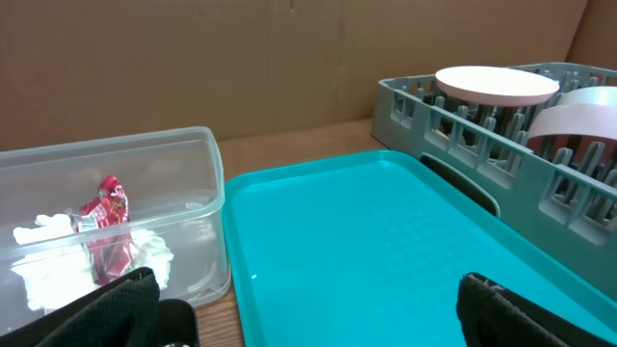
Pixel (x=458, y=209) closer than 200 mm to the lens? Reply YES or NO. NO.
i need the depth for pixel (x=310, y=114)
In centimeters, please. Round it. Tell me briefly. From the lens, pixel (x=310, y=114) is about 65 cm away.
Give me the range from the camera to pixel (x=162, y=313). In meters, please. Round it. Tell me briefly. The depth of pixel (x=162, y=313) is 0.24 m.
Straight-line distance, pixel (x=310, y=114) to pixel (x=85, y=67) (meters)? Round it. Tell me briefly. Between pixel (x=310, y=114) and pixel (x=85, y=67), the distance is 0.39 m.
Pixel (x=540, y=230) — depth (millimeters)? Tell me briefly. The estimated depth of pixel (x=540, y=230) from the camera is 327 mm.
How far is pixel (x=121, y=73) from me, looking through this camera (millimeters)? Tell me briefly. In camera coordinates, pixel (x=121, y=73) has a depth of 502 mm.
